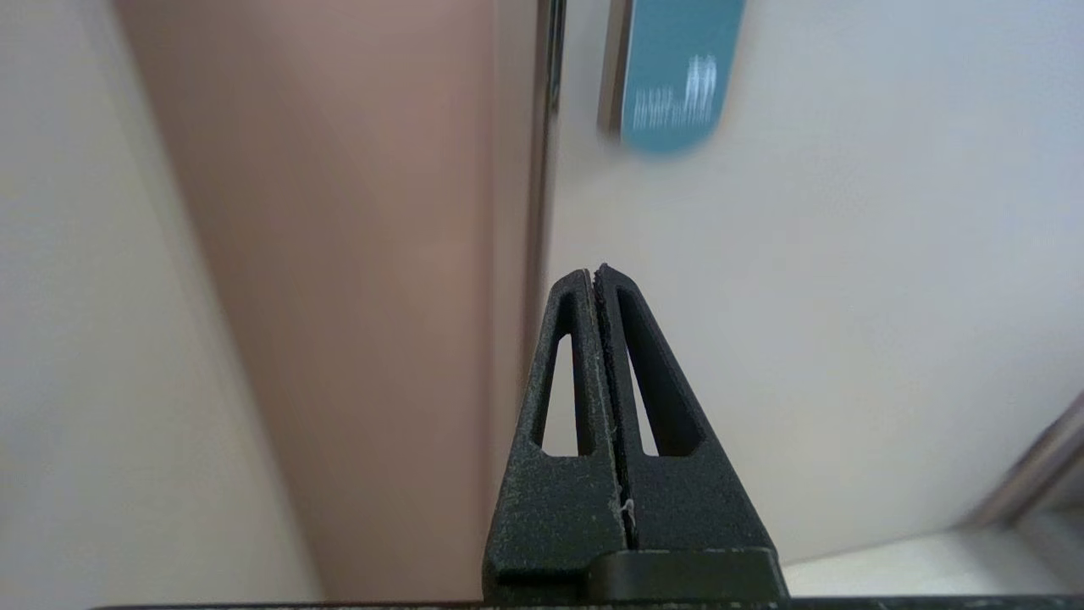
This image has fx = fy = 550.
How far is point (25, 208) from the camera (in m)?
0.271
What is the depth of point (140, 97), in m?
0.425
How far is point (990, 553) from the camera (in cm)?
105.5
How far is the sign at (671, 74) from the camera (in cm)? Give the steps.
Physical span ≈ 9.8 cm
Edges: (603, 66), (730, 81)
Span in pixels = √((730 - 603)² + (81 - 66)²) = 128 px
Distance = focal length × physical span / span in pixels = 550 × 9.8 / 128 = 42.1 cm
